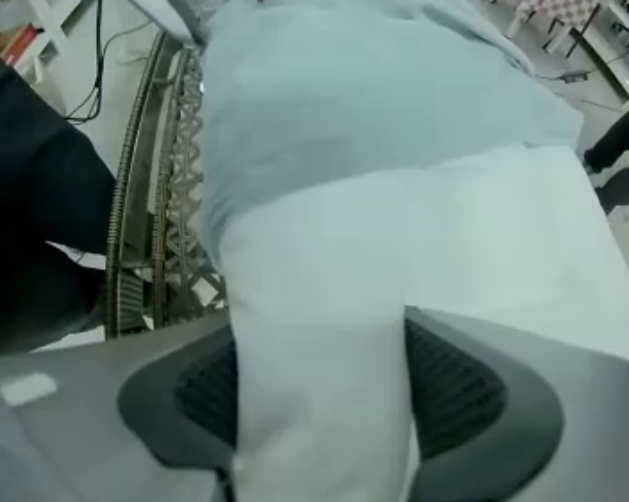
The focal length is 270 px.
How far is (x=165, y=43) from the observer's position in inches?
13.93

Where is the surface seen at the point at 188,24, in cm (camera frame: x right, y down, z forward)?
(-8.1, -13.1, 11.8)

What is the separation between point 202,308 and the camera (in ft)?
0.96

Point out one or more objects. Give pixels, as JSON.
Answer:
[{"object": "pinched white pillow", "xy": [358, 256]}]

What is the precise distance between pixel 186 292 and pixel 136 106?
0.886 feet

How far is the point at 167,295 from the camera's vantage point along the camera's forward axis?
0.29 meters

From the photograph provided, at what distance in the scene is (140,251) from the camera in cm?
31.1

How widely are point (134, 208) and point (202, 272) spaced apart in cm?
12.4

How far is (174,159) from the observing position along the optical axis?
1.044ft

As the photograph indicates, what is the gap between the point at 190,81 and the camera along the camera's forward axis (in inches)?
13.64

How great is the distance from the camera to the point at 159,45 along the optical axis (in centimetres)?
34.6

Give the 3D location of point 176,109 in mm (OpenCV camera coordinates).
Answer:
(-207, -194, 334)

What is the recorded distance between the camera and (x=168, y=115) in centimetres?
33.4
